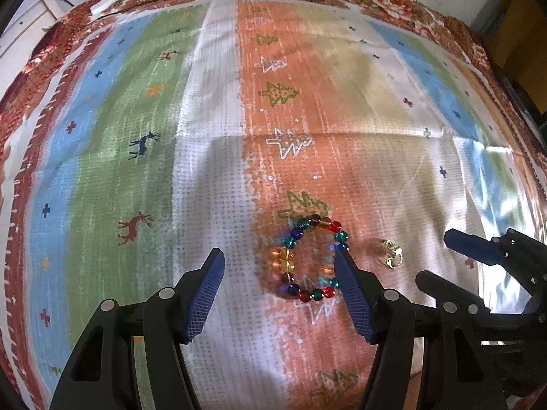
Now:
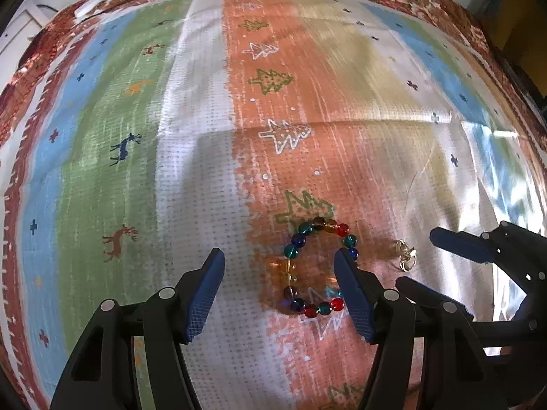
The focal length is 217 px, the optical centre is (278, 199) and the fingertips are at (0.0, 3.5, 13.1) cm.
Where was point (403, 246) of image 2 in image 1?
[390, 245]
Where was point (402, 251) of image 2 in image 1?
[389, 249]
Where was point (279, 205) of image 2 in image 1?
[281, 202]
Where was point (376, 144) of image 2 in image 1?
[369, 154]
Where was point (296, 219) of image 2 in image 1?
[295, 215]
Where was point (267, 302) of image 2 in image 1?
[267, 285]
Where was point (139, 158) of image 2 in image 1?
[157, 154]
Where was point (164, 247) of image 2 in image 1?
[177, 233]
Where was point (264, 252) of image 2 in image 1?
[266, 242]
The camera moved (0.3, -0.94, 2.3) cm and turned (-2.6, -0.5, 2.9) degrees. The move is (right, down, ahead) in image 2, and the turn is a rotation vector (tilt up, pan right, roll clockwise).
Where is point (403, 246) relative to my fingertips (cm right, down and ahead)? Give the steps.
Same point in image 1: (390, 245)
Lens distortion: too large to triangulate
Estimated depth ≈ 14.8 cm
Right of the camera ≈ 9.9 cm
Down from the camera ≈ 3.7 cm
Offset = (right, down, depth) − fingertips = (9.9, 3.7, 14.8) − (0.0, 3.5, 13.1) = (9.9, 0.2, 1.7) cm
Between the fingers? no
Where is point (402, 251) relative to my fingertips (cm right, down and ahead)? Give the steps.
Same point in image 1: (389, 249)
Lens distortion: large, but it has little effect on this depth
Corrected for the turn = (389, 249) rotated by (2.6, 0.5, -2.9) degrees = (393, 233)
Parallax in y = 233 − 251 = -18 px
Pixels from centre = 233 − 199 = 34 px
Depth = (focal length × move down − pixels from centre × move ahead) / parallax = (217 × (-0.94) − 34 × 2.3) / (-18) = (-203.98 − 78.2) / (-18) = -282.18 / (-18) = 15.7 cm
Right of the camera ≈ 10.4 cm
Down from the camera ≈ 4.4 cm
Offset = (right, down, depth) − fingertips = (10.4, 4.4, 15.7) − (0.0, 3.5, 13.1) = (10.4, 0.9, 2.6) cm
Between the fingers? no
